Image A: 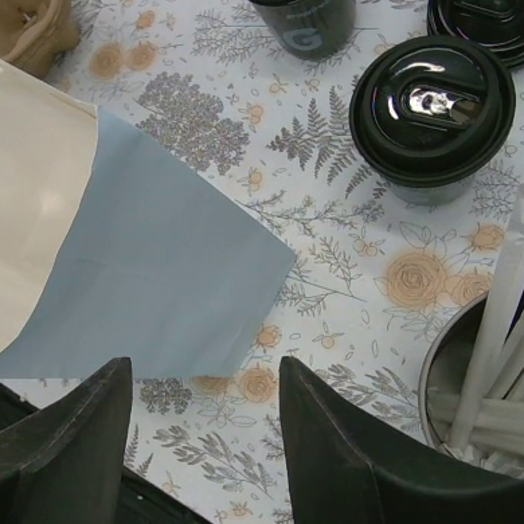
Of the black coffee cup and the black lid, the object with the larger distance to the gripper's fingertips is the black lid.
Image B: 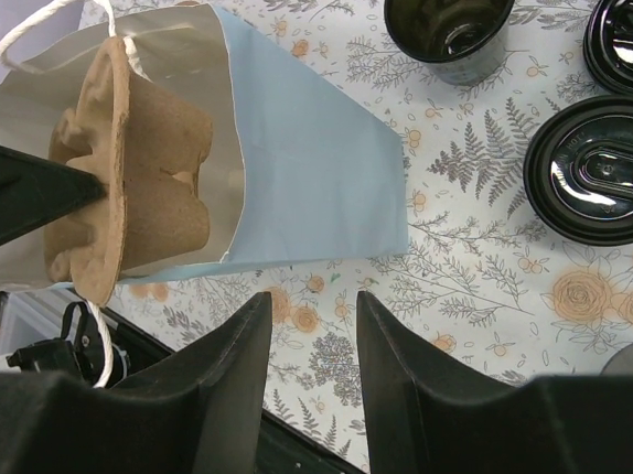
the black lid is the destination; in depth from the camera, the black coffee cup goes closer
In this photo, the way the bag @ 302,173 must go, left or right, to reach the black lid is right.
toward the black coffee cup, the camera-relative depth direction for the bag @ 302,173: farther
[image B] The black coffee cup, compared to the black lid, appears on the left side in the image.
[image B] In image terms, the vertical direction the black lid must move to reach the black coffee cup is up.
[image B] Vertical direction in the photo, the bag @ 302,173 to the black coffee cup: up.
